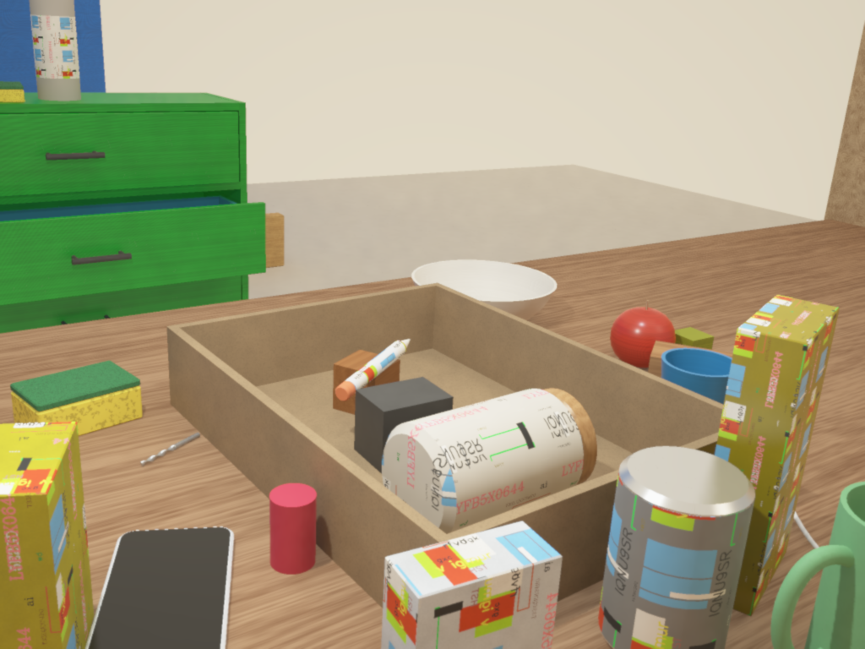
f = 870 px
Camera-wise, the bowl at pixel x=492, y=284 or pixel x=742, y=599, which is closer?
pixel x=742, y=599
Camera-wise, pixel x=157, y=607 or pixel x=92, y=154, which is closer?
pixel x=157, y=607
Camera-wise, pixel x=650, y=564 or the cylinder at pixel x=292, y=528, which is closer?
pixel x=650, y=564
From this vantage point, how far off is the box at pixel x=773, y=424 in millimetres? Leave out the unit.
508
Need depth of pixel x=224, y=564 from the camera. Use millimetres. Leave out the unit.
554
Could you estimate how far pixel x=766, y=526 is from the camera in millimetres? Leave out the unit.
526
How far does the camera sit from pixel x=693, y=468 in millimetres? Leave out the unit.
494
